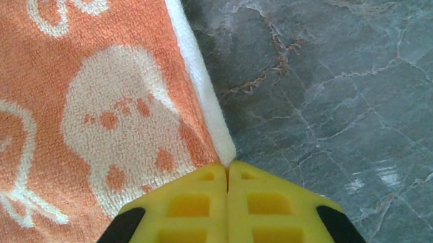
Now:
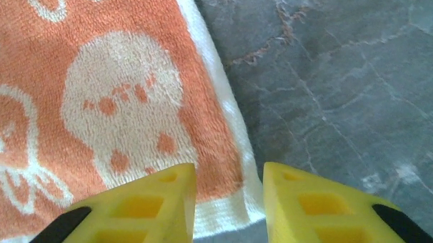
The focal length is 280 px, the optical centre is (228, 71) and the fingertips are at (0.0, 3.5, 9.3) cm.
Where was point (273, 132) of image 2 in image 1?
[268, 159]
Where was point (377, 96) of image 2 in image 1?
[368, 125]
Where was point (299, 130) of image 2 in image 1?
[293, 156]
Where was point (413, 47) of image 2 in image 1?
[401, 79]
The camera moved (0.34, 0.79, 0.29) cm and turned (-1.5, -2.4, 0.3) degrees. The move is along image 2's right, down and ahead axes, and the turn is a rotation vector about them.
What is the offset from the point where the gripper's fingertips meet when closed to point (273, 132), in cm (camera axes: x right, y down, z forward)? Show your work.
Same point in image 1: (268, 159)
Lens distortion: small
With the camera's turn undone = (268, 159) rotated by (1.5, 2.4, -0.3) degrees = (280, 151)
Parallax in y = 151 - 132 = 19 px
Pixels from centre = 151 - 71 = 80 px
Depth = (focal length * move down - pixels from centre * move ahead) / parallax = (280 * 0.79 - 80 * 0.29) / 19 = (221.2 - 23.2) / 19 = 198 / 19 = 10.4 cm
Right of the camera = (x - centre x) * depth / focal length = (273 - 228) * 10.4 / 280 = 1.7 cm
Down from the camera = (y - centre y) * depth / focal length = (132 - 71) * 10.4 / 280 = 2.3 cm
Offset = (right, down, depth) - fingertips = (1.7, 2.3, 10.4) - (0.0, 3.5, 9.3) = (1.7, -1.2, 1.1) cm
Would closing now pinch that exact spot? maybe
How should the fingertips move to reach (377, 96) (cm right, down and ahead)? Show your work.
Same point in image 1: (368, 125)
Lens distortion: small
With the camera's turn undone = (368, 125) rotated by (1.5, 2.4, -0.3) degrees = (383, 118)
Parallax in y = 118 - 96 = 22 px
Pixels from centre = 118 - 71 = 47 px
Depth = (focal length * move down - pixels from centre * move ahead) / parallax = (280 * 0.79 - 47 * 0.29) / 22 = (221.2 - 13.63) / 22 = 207.57 / 22 = 9.4 cm
Right of the camera = (x - centre x) * depth / focal length = (377 - 228) * 9.4 / 280 = 5.0 cm
Down from the camera = (y - centre y) * depth / focal length = (96 - 71) * 9.4 / 280 = 0.8 cm
Offset = (right, down, depth) - fingertips = (5.0, 0.8, 9.4) - (0.0, 3.5, 9.3) = (5.0, -2.7, 0.1) cm
Would closing now pinch that exact spot? no
